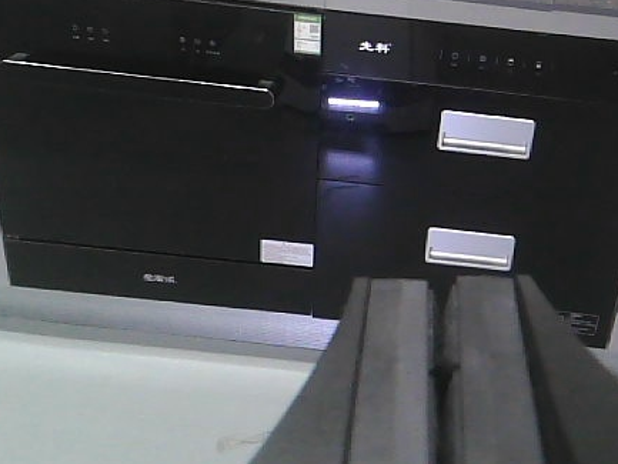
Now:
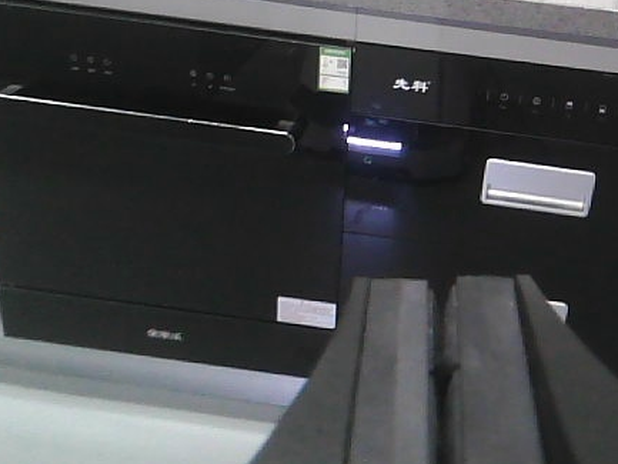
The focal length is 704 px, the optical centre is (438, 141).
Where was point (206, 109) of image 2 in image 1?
[194, 70]
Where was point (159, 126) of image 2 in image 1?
[152, 86]
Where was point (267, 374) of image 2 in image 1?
[252, 313]
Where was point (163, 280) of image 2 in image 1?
[156, 229]
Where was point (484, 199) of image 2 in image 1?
[440, 146]
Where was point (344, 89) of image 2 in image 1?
[316, 51]
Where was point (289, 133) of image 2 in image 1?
[269, 90]
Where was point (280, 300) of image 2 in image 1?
[263, 243]
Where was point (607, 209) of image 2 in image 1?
[545, 151]
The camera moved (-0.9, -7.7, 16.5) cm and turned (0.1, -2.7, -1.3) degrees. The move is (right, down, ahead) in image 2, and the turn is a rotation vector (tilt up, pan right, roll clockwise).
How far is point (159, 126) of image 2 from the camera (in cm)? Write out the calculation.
In image 1: (152, 86)
Lens distortion: small
With the camera's turn undone = (152, 86) rotated by (-0.1, 2.7, 1.3) degrees = (191, 82)
Shift in y = 82 − 126 = -44 px
Pixels from centre = 82 − 141 = -59 px
Depth = (focal length × move down − pixels from centre × move ahead) / shift = (704 × (-7.7) − (-59) × 16.5) / (-44) = (-5420.8 − (-973.5)) / (-44) = -4447.3 / (-44) = 101.1 cm
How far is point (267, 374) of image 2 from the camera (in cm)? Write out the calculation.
In image 1: (252, 313)
Lens distortion: small
With the camera's turn undone = (252, 313) rotated by (-0.1, 2.7, 1.3) degrees = (283, 308)
Shift in y = 308 − 374 = -66 px
Pixels from centre = 308 − 141 = 167 px
Depth = (focal length × move down − pixels from centre × move ahead) / shift = (704 × (-7.7) − 167 × 16.5) / (-66) = (-5420.8 − 2755.5) / (-66) = -8176.3 / (-66) = 123.9 cm
